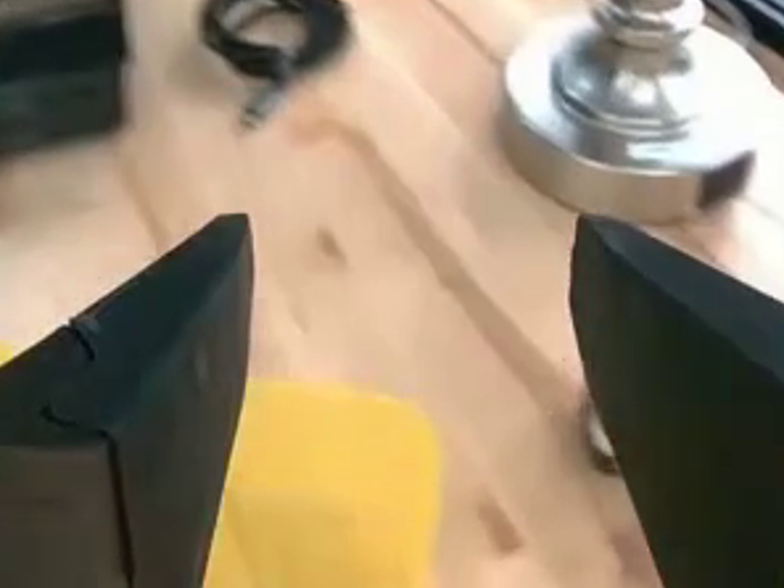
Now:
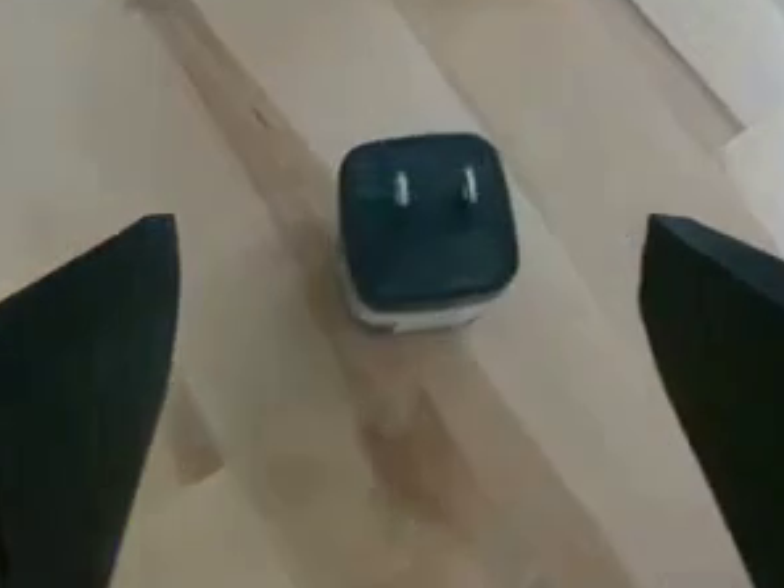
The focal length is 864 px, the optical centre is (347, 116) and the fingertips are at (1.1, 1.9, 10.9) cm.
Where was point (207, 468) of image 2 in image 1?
[509, 548]
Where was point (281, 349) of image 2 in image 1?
[552, 487]
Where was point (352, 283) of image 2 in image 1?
[585, 440]
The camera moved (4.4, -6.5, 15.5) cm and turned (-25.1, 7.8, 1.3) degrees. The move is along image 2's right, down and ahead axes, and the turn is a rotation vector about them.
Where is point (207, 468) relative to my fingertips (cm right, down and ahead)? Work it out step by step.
In image 1: (509, 548)
Lens distortion: small
With the camera's turn undone = (509, 548) rotated by (25.1, -7.8, -1.3) degrees = (382, 133)
Parallax in y = 133 - 468 = -335 px
Pixels from centre = 133 - 116 = 17 px
Depth = (focal length · move down - pixels from centre · move ahead) / parallax = (864 · (-6.5) - 17 · 15.5) / (-335) = (-5616 - 263.5) / (-335) = -5879.5 / (-335) = 17.6 cm
Right of the camera = (x - centre x) · depth / focal length = (207 - 347) · 17.6 / 864 = -2.9 cm
Down from the camera = (y - centre y) · depth / focal length = (468 - 116) · 17.6 / 864 = 7.2 cm
From the fingertips = (right, down, depth) - fingertips = (-2.9, 7.2, 17.6) - (1.1, 1.9, 10.9) = (-4.0, 5.3, 6.7) cm
Between the fingers? no
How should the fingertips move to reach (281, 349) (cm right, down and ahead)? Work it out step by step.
In image 1: (552, 487)
Lens distortion: small
With the camera's turn undone = (552, 487) rotated by (25.1, -7.8, -1.3) degrees = (421, 81)
Parallax in y = 81 - 349 = -268 px
Pixels from centre = 81 - 116 = -35 px
Depth = (focal length · move down - pixels from centre · move ahead) / parallax = (864 · (-6.5) - (-35) · 15.5) / (-268) = (-5616 - (-542.5)) / (-268) = -5073.5 / (-268) = 18.9 cm
Right of the camera = (x - centre x) · depth / focal length = (281 - 347) · 18.9 / 864 = -1.4 cm
Down from the camera = (y - centre y) · depth / focal length = (349 - 116) · 18.9 / 864 = 5.1 cm
From the fingertips = (right, down, depth) - fingertips = (-1.4, 5.1, 18.9) - (1.1, 1.9, 10.9) = (-2.5, 3.2, 8.0) cm
Between the fingers? no
